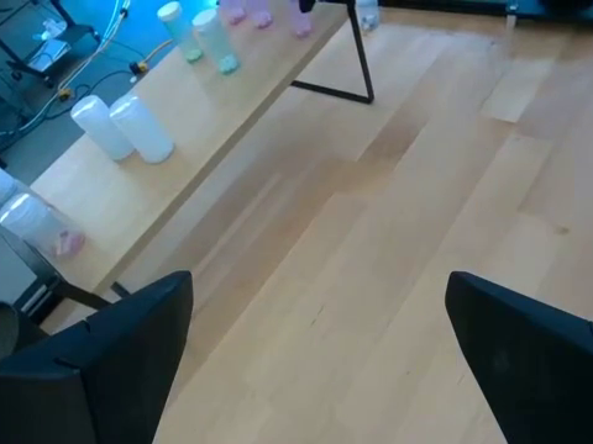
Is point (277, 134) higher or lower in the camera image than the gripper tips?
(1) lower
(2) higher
2
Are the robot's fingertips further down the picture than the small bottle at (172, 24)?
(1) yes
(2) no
1
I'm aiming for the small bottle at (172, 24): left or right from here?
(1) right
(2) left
2
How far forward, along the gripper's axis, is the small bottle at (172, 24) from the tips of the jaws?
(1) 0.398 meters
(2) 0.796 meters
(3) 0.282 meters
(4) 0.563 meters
1
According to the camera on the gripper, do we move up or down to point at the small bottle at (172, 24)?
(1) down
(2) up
2
